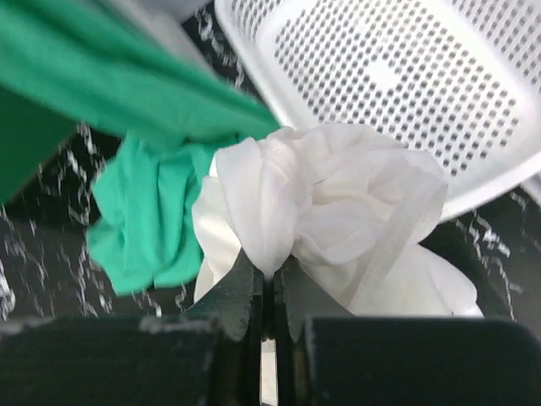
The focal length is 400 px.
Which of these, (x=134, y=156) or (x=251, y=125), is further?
(x=134, y=156)

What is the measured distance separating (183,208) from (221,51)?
22.4cm

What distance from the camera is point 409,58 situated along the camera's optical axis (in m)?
0.420

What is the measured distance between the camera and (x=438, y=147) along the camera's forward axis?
38.3cm

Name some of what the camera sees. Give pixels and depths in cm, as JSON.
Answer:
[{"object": "crumpled white garment", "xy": [335, 208], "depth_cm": 13.2}, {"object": "white perforated basket", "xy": [401, 50], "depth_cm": 42.6}]

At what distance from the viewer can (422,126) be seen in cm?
39.5

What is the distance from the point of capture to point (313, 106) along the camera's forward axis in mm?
432

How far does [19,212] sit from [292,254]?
22.04 inches

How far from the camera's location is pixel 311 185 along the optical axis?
0.130 meters

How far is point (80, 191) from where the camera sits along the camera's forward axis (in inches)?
20.69

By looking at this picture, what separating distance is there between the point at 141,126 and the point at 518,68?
35.3 centimetres

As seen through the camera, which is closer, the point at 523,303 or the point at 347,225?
the point at 347,225

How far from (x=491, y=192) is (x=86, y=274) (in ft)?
1.473

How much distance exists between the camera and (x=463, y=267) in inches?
13.94

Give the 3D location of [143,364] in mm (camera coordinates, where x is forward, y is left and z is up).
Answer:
(32, 10, -13)

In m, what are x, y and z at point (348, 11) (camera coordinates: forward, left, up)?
(0.458, -0.091, 0.226)

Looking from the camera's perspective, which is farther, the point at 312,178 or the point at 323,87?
the point at 323,87

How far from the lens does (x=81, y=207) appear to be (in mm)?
518
